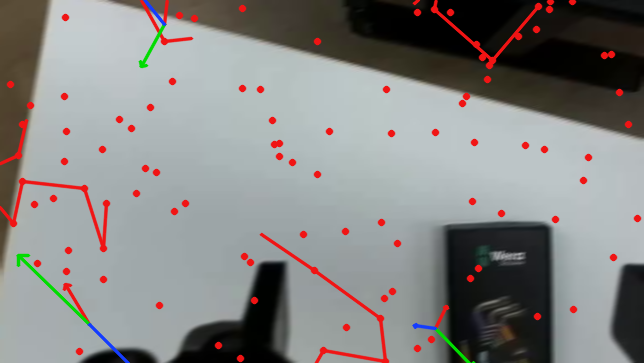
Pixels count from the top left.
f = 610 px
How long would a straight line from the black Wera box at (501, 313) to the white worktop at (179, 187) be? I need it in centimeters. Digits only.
34.1
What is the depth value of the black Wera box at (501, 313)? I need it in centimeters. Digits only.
56.9
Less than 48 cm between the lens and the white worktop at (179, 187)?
no
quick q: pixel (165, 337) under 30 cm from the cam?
no
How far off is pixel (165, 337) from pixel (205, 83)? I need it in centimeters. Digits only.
26.7
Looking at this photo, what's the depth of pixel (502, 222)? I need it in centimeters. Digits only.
59.4
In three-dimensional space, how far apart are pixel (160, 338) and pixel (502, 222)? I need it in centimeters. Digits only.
37.2
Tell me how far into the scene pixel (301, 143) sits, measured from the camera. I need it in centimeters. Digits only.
61.1
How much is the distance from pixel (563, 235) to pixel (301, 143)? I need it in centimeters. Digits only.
27.4
